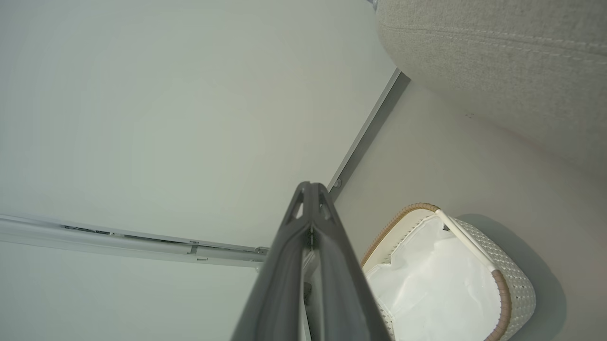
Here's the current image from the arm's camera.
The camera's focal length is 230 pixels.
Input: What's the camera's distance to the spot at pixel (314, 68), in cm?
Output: 64.3
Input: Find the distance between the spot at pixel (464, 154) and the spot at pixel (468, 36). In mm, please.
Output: 398
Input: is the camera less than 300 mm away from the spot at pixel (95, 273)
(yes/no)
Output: no
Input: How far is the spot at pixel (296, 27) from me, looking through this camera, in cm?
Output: 58.1
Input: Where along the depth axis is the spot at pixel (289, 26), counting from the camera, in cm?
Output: 57.7
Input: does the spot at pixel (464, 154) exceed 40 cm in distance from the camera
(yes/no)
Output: yes
